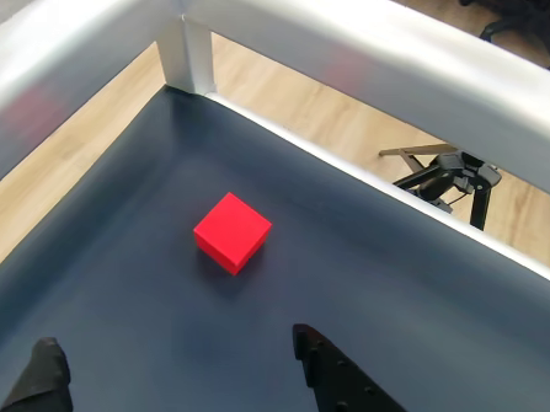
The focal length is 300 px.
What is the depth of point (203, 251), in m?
0.18
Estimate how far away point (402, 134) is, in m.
1.11
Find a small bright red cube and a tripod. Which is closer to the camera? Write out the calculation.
Small bright red cube: at (233, 229), depth ~ 15.7 cm
Tripod: at (458, 170), depth ~ 45.9 cm
Compare the depths: 15.7 < 45.9
Closer: small bright red cube
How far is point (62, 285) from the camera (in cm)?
17.2
